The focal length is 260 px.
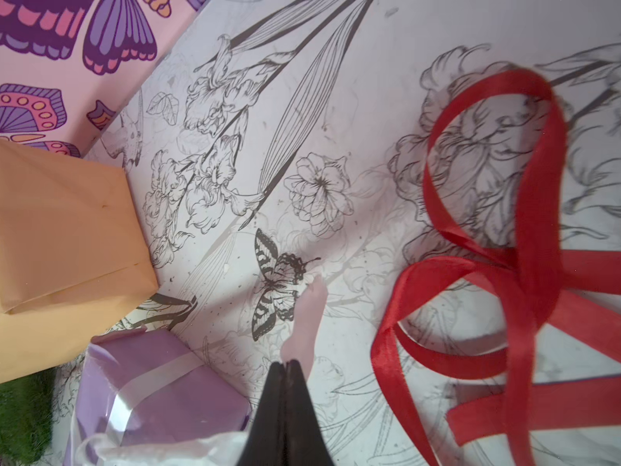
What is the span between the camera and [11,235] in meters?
0.190

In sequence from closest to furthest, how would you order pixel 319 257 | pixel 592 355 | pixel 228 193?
pixel 592 355 < pixel 319 257 < pixel 228 193

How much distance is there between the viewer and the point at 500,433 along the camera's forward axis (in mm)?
157

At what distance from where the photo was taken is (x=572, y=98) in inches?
6.04

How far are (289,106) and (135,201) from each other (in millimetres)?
239

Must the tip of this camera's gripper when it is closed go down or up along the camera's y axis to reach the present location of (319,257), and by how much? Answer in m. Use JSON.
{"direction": "up", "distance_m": 0.031}

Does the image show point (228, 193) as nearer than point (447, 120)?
No

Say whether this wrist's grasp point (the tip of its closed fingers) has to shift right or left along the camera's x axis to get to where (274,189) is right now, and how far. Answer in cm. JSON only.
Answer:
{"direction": "left", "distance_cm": 2.4}

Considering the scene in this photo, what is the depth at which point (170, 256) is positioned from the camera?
284mm

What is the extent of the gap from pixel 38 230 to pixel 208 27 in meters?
0.256

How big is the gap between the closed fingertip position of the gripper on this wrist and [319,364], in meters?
0.119

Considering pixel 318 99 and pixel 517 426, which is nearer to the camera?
pixel 517 426

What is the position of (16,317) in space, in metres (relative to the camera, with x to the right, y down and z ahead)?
(-0.228, 0.061, 0.180)

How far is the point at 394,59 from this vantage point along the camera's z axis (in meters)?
0.192

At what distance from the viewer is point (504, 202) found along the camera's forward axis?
0.163m

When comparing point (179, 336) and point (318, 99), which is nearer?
point (318, 99)

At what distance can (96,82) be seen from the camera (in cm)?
33.4

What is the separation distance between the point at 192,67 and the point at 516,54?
0.961 feet

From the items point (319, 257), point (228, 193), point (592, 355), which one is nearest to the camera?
point (592, 355)

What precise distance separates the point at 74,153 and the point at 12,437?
17.97 inches

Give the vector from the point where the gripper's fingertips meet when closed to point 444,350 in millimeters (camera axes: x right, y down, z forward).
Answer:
(91, 18, 77)

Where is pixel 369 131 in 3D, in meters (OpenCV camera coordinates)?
(0.042, -0.070, 0.197)

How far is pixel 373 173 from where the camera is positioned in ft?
0.638

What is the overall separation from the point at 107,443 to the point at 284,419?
0.664ft

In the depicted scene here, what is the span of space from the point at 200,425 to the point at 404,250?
191mm

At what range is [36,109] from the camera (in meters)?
0.332

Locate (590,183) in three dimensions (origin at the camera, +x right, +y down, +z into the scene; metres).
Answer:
(0.142, -0.024, 0.149)
